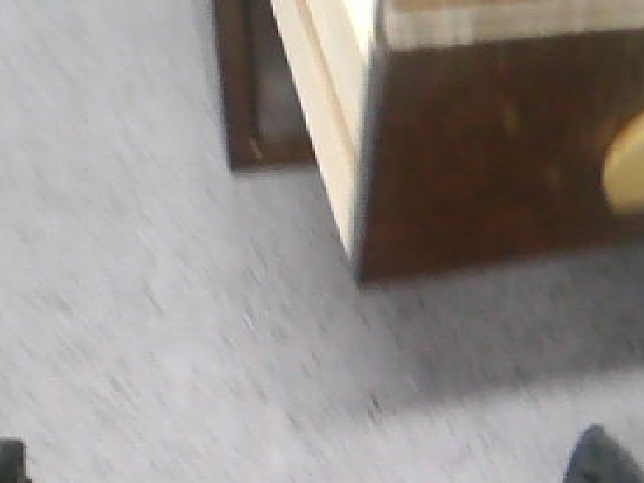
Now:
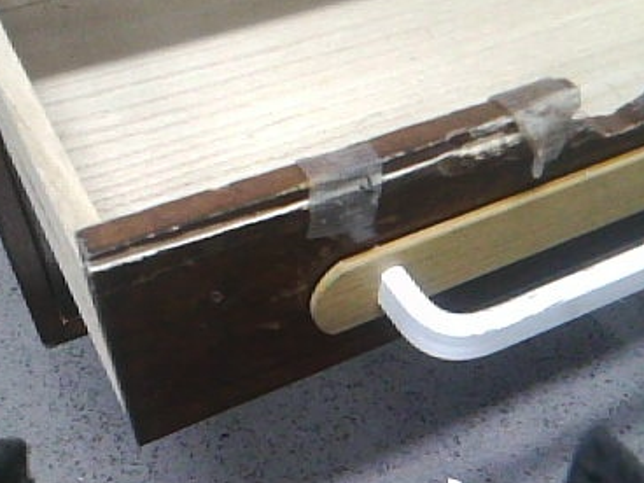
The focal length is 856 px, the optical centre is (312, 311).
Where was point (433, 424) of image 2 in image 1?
[642, 355]
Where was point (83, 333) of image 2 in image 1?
[273, 175]
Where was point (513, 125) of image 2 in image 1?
out of view
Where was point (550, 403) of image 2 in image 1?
out of view
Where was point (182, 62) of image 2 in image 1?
out of view
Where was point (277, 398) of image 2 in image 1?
[469, 288]
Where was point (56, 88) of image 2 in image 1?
out of view
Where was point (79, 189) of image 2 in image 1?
out of view
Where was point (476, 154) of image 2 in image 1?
out of view
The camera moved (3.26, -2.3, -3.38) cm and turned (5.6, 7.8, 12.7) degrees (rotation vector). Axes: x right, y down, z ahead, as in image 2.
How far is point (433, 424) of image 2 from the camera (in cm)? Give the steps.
Match in image 1: (642, 355)
Lens distortion: small
With the camera's turn undone = (642, 355) rotated by (-5.6, -7.8, -12.7) degrees = (527, 377)
Parallax in x = 527 − 433 = 94 px
Pixels from centre = 527 − 312 = 215 px
Depth = (focal length × move right − pixels from centre × move ahead) ÷ parallax = (856 × 3.26 − 215 × (-3.38)) ÷ 94 = (2790.56 − (-726.7)) ÷ 94 = 3517.26 ÷ 94 = 37.4 cm
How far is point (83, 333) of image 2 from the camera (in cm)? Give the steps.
Match in image 1: (273, 175)
Lens distortion: small
With the camera's turn undone = (273, 175) rotated by (-5.6, -7.8, -12.7) degrees = (136, 282)
Parallax in x = 136 − 83 = 53 px
Pixels from centre = 136 − 312 = -176 px
Depth = (focal length × move right − pixels from centre × move ahead) ÷ parallax = (856 × 3.26 − (-176) × (-3.38)) ÷ 53 = (2790.56 − 594.88) ÷ 53 = 2195.68 ÷ 53 = 41.4 cm
